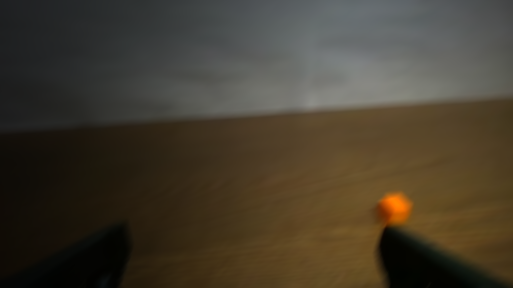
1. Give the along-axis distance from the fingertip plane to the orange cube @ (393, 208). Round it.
8 in
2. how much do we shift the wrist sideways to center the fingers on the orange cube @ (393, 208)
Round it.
right 7 in
